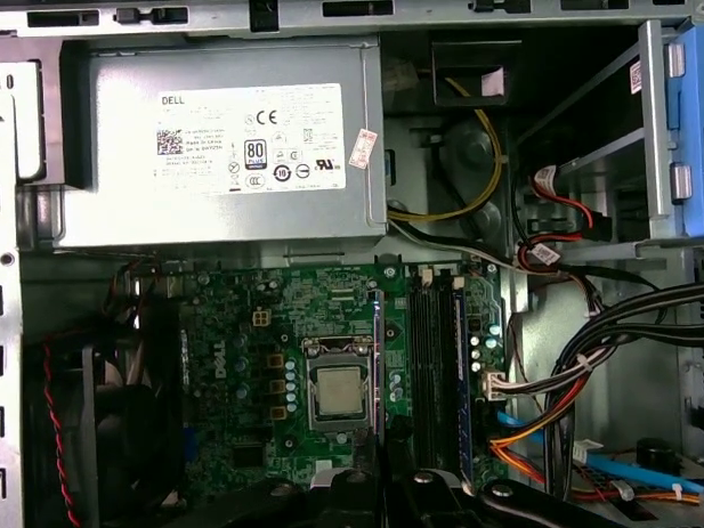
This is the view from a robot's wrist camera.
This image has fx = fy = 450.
Can you tell if the CPU socket located at (x=337, y=392) is more than 20cm away from the camera? Answer: yes
the spot at (x=139, y=220) further than 10cm from cam Answer: yes
Any idea how far the CPU socket located at (x=337, y=392) is from the spot at (x=385, y=485), in centimetres? Digits only. Answer: 20.0
Need the closer of the spot at (x=418, y=497) and the spot at (x=413, y=177) to the camera. Answer: spot at (x=418, y=497)
